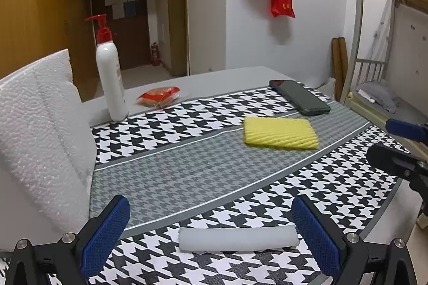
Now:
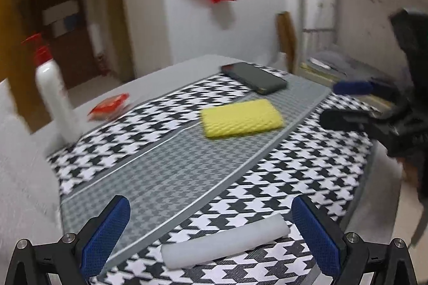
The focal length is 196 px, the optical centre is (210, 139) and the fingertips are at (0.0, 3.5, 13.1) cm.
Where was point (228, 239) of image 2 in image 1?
[241, 236]
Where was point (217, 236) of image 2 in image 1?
[232, 232]
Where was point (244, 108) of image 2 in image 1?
[285, 124]
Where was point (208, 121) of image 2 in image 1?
[249, 128]
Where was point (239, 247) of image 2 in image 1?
[249, 246]
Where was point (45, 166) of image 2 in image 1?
[89, 134]
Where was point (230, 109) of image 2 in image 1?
[271, 122]
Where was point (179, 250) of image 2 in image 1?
[194, 236]
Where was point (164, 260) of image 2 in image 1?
[179, 241]
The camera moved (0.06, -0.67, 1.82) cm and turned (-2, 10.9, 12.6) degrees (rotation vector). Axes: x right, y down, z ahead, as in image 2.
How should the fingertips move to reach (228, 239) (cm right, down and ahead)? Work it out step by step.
In image 1: (241, 236)
Lens distortion: too large to triangulate
Estimated depth ≈ 14.4 cm
Right of the camera ≈ 1.5 cm
Down from the camera ≈ 8.2 cm
From the fingertips = (right, down, depth) − fingertips = (1.5, 8.2, 14.4) − (0.0, 3.5, 13.1) = (1.5, 4.7, 1.3) cm
Would closing now pinch that exact spot? no
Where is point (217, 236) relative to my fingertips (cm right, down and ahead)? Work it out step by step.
In image 1: (232, 232)
Lens distortion: too large to triangulate
Estimated depth ≈ 14.7 cm
Right of the camera ≈ 0.6 cm
Down from the camera ≈ 8.0 cm
From the fingertips = (right, down, depth) − fingertips = (0.6, 8.0, 14.7) − (0.0, 3.5, 13.1) = (0.6, 4.5, 1.6) cm
Would closing now pinch that exact spot? no
